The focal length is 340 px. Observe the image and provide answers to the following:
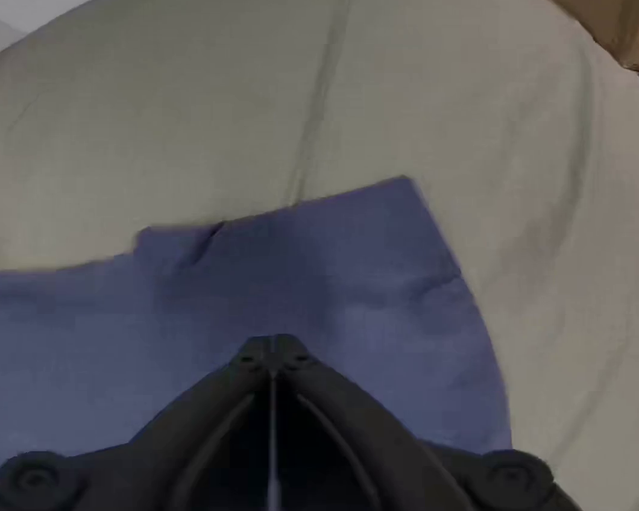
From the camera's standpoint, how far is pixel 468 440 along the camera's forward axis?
0.165 meters

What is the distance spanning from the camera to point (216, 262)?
0.224 m

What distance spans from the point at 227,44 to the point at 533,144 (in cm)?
34.5

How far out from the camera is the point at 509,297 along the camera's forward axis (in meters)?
0.197

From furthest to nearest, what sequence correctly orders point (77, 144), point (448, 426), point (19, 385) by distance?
point (77, 144) > point (19, 385) > point (448, 426)

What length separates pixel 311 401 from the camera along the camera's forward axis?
82mm

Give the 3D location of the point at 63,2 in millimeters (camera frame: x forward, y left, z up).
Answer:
(567, 690, 676)

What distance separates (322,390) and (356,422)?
0.015 metres

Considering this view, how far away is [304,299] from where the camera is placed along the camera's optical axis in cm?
20.8

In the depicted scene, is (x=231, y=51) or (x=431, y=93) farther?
(x=231, y=51)

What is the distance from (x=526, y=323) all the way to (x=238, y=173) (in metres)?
0.231

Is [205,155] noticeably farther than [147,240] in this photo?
Yes

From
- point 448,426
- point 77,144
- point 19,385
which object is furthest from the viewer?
point 77,144

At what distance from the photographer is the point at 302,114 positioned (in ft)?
0.905

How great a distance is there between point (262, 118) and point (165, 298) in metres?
0.173

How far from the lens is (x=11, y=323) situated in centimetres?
21.7

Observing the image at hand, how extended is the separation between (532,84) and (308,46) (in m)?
0.240

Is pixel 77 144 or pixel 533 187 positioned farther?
pixel 77 144

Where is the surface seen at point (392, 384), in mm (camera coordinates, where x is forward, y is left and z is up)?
(185, -42, -73)

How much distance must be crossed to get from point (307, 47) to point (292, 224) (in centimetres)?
21.9

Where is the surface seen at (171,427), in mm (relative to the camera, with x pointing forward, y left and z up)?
(66, 31, -40)

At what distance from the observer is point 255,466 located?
8.8 cm

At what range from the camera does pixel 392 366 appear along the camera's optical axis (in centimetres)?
18.9
